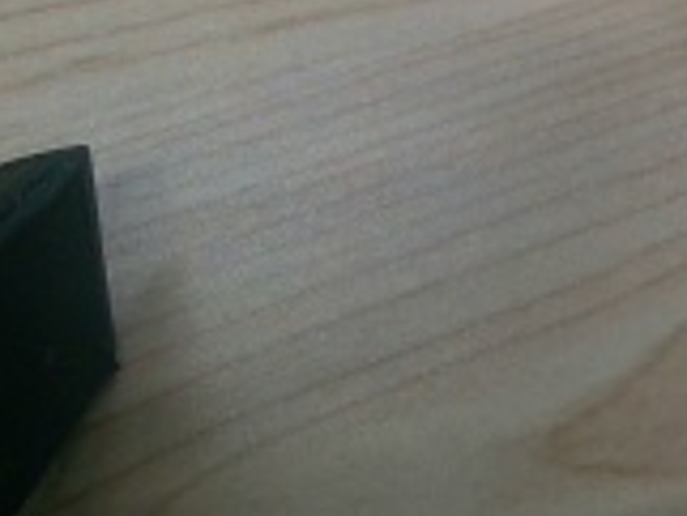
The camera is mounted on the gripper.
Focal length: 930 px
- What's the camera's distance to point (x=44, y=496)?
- Approx. 9.8 cm
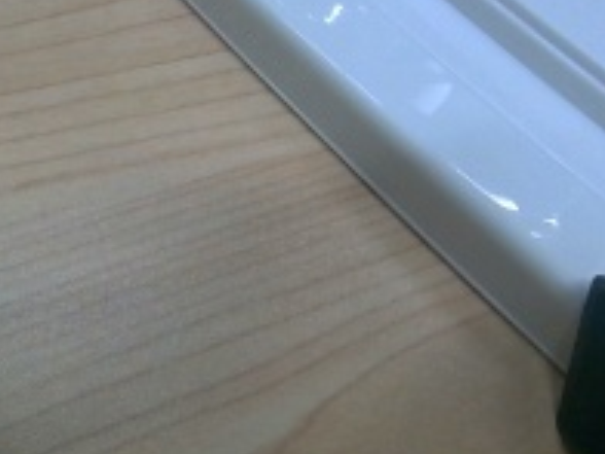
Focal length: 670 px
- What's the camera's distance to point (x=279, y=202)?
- Approx. 11.4 cm
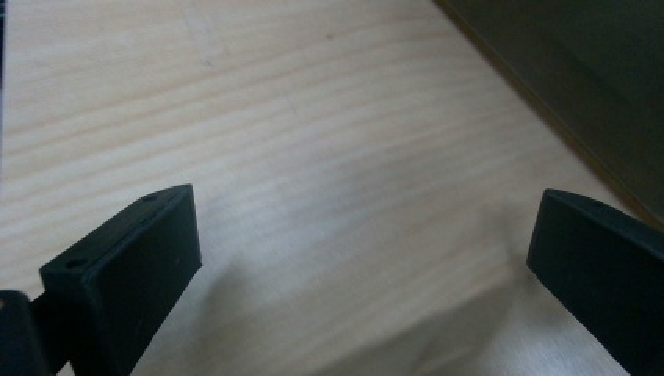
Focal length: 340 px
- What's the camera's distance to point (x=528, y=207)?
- Approx. 11.6 cm
